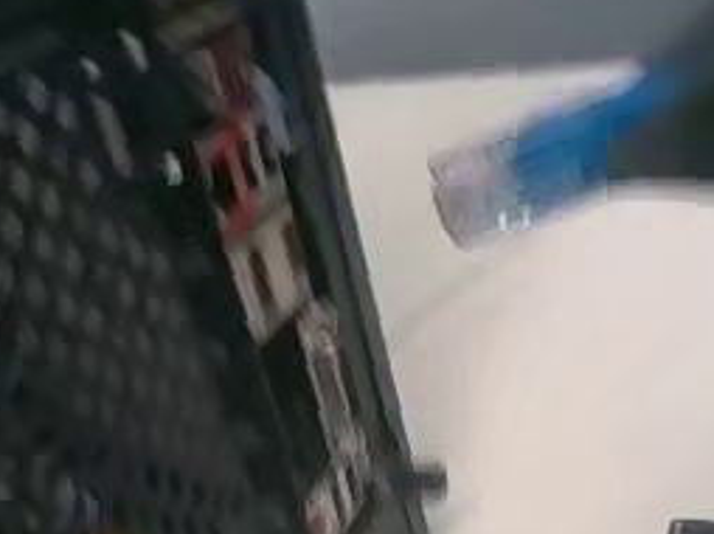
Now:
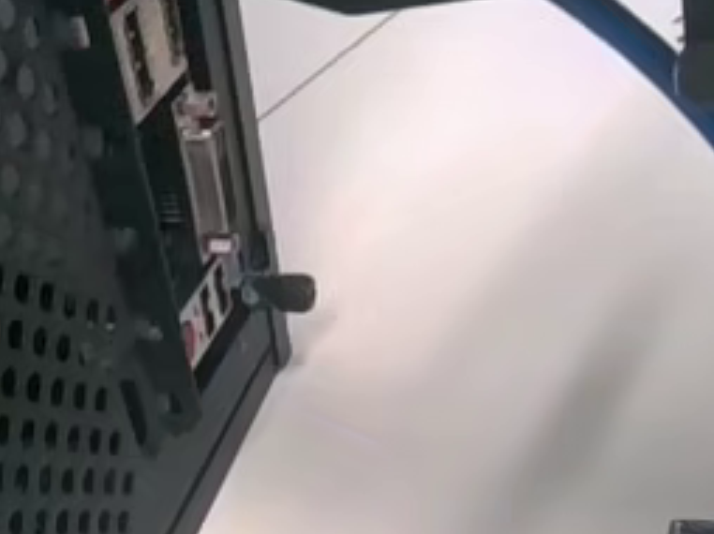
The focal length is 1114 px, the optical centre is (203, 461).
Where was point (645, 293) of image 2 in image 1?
out of view
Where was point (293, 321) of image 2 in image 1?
[430, 509]
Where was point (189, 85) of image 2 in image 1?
[312, 304]
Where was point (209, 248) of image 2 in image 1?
[339, 445]
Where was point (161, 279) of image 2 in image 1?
[286, 469]
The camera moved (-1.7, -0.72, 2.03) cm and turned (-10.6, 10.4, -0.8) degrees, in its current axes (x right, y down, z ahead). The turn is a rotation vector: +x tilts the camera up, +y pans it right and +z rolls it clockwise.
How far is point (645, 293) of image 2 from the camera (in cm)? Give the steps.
Same point in image 1: out of view, so can't triangulate
Depth ~ 28.4 cm
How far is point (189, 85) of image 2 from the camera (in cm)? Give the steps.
Same point in image 1: (312, 304)
Lens distortion: small
Corrected for the turn = (312, 304) rotated by (10.6, -10.4, 0.8) degrees = (113, 86)
Parallax in x = 113 - 189 = -76 px
Pixels from centre = 113 - 203 = -90 px
Depth = (focal length * move right - pixels from centre * move ahead) / parallax = (1114 * (-1.7) - (-90) * 2.03) / (-76) = (-1893.8 - (-182.7)) / (-76) = -1711.1 / (-76) = 22.5 cm
